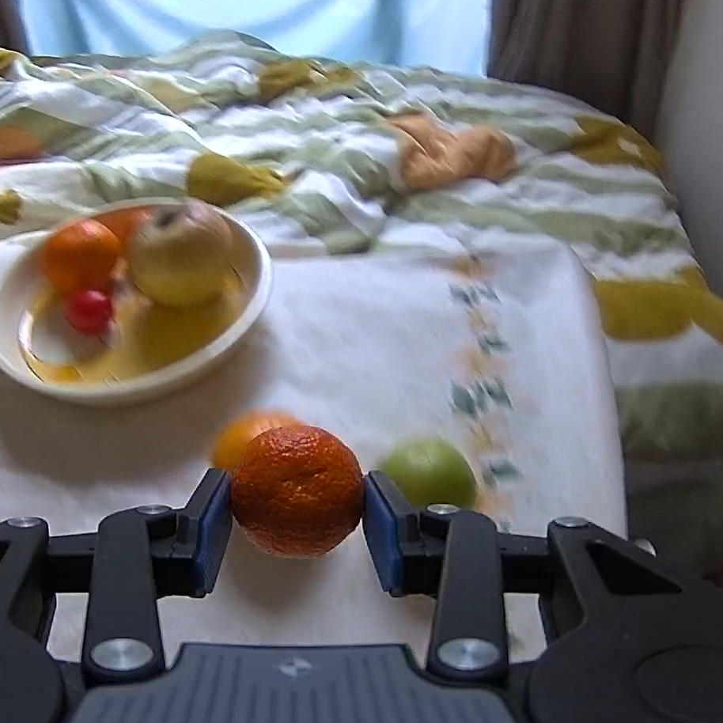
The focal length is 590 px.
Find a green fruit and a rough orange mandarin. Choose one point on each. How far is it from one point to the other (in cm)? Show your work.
Green fruit: at (427, 470), depth: about 25.7 cm
Rough orange mandarin: at (295, 480), depth: about 12.5 cm
Offset across the image: about 6.6 cm
Depth offset = 25.7 - 12.5 = 13.2 cm
Distance = sqrt(offset across the image^2 + depth offset^2) = sqrt(6.6^2 + 13.2^2) = 14.8 cm
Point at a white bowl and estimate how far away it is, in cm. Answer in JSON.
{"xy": [14, 291], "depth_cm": 38.9}
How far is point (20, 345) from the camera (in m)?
0.366
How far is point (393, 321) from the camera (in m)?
0.387
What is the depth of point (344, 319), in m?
0.389
